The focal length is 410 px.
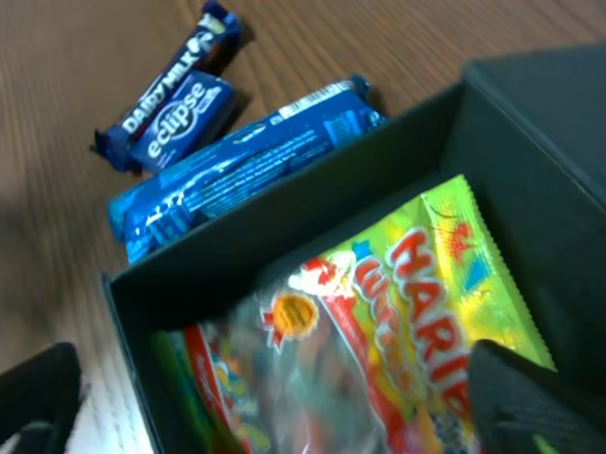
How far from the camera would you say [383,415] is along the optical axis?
0.595ft

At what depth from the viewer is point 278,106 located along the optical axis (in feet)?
0.95

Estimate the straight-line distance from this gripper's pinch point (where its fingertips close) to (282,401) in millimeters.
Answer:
111

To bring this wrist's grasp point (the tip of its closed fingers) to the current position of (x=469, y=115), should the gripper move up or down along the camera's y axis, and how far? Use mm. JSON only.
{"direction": "up", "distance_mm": 84}

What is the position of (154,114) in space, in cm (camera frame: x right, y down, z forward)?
(-10.2, -7.8, 27.4)

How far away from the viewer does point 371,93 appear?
28.1 cm

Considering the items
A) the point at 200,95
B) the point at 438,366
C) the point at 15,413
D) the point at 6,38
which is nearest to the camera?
the point at 15,413

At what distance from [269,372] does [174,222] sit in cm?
9.7

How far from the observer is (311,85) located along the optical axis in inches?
11.49

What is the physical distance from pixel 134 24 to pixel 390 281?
32.1 cm

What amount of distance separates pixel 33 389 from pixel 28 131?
1.054ft

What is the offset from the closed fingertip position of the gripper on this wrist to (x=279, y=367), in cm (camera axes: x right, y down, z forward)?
(-0.3, 3.4, 10.3)

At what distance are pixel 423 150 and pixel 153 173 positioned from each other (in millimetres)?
167

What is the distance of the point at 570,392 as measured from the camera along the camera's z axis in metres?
0.07

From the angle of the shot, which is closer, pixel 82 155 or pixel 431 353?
pixel 431 353

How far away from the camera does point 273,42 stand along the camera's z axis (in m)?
0.31

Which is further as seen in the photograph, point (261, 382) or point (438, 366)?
point (261, 382)

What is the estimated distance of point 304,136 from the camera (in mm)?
226

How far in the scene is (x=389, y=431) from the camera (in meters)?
0.18

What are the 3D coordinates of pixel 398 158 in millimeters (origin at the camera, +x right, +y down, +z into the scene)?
(46, -34, 206)

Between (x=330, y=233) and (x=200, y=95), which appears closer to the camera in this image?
(x=330, y=233)

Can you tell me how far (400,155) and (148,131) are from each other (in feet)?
0.55

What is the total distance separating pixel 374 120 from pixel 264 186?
0.07 metres

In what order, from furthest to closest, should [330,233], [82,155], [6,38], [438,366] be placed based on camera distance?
[6,38], [82,155], [330,233], [438,366]

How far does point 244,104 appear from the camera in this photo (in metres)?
0.29

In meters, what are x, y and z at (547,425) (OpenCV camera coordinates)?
(0.039, 0.032, 0.068)

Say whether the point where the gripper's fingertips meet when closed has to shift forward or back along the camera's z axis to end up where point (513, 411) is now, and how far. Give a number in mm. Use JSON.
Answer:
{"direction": "back", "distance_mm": 18}
